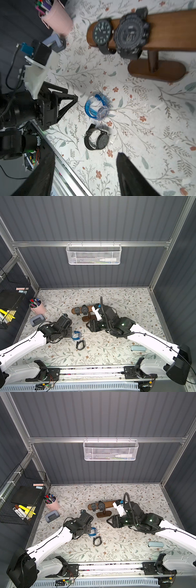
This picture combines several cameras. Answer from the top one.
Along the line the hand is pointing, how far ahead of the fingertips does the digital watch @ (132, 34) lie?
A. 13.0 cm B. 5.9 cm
A.
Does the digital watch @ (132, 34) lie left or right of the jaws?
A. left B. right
B.
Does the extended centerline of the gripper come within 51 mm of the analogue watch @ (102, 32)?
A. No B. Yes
A.
